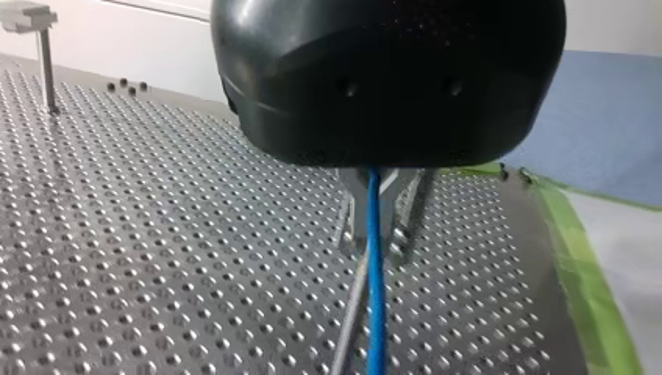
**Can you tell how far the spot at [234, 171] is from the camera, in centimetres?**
Roughly 48.2 cm.

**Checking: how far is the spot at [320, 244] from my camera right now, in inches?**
It's about 15.4 in away.

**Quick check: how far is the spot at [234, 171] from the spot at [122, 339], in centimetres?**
roughly 24.2 cm

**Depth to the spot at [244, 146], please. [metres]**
About 0.541 m from the camera.

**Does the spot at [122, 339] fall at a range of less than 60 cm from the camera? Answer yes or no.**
yes

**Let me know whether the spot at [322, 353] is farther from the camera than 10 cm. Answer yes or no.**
yes

